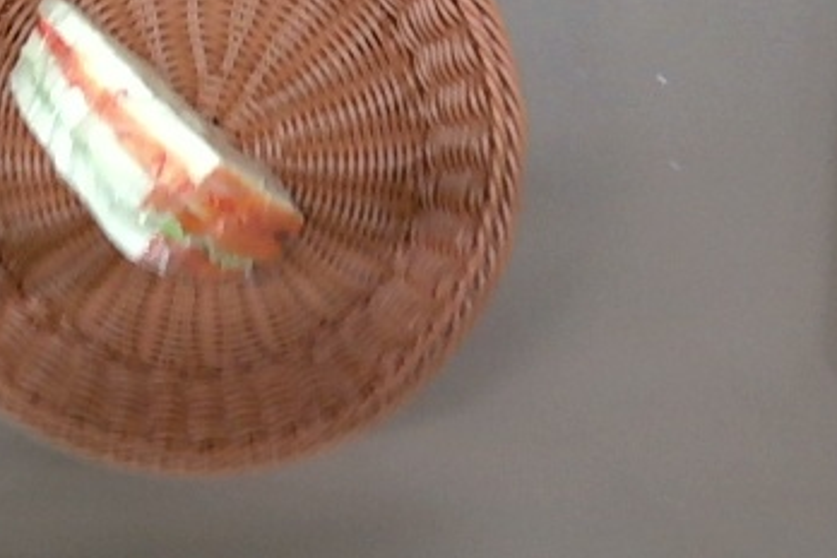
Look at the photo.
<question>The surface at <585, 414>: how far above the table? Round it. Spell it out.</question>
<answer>Zero centimetres.</answer>
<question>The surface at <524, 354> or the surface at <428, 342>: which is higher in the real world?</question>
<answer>The surface at <428, 342>.</answer>
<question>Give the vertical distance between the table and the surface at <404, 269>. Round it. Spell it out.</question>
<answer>Two centimetres.</answer>
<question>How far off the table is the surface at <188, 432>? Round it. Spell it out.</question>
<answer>Five centimetres.</answer>
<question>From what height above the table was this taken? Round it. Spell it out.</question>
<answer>Forty-seven centimetres.</answer>
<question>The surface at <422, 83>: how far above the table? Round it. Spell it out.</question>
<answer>Two centimetres.</answer>
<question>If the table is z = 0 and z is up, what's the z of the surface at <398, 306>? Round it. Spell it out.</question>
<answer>Three centimetres.</answer>
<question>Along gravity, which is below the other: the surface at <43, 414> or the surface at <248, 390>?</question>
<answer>The surface at <248, 390>.</answer>
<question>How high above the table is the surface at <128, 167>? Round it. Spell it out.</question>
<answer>Twelve centimetres.</answer>
